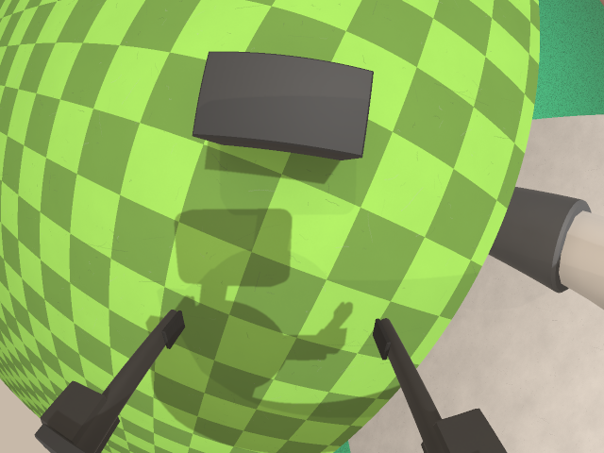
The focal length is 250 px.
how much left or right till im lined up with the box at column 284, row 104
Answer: right: 0.6 cm
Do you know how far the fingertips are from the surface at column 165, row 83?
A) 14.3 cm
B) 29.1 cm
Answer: A) 14.3 cm
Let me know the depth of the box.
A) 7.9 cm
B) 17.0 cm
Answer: A) 7.9 cm
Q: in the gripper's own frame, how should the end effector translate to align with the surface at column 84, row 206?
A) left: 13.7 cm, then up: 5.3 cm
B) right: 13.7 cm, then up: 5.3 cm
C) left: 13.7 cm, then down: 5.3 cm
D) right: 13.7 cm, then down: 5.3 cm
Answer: A) left: 13.7 cm, then up: 5.3 cm
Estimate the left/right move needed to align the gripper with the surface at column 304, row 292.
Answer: right: 1.3 cm
